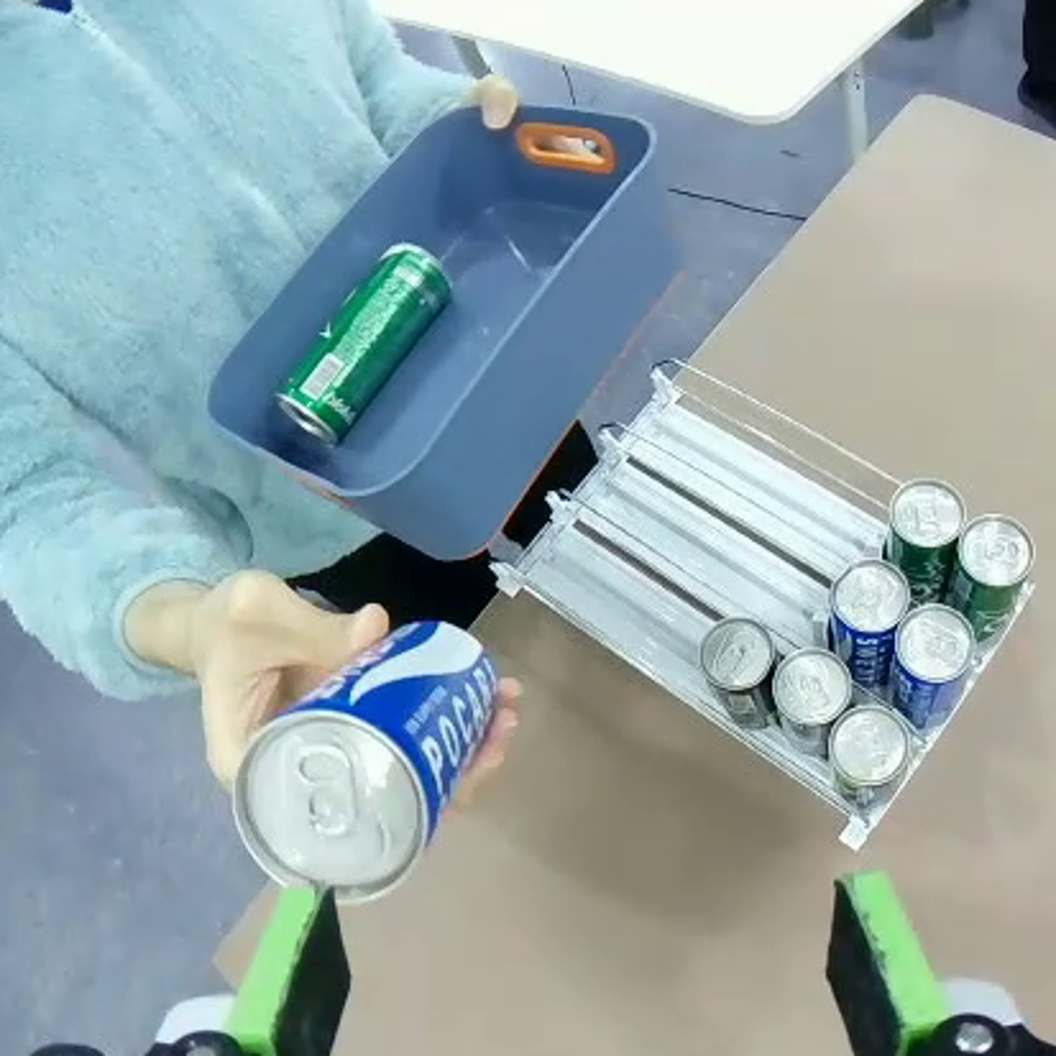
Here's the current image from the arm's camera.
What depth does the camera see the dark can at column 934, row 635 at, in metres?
0.56 metres
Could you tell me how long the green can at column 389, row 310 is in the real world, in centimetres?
15 centimetres
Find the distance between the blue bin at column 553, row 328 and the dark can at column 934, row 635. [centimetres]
31 centimetres
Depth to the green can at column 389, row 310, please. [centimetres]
61 centimetres
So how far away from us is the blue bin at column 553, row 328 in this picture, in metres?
0.54 metres
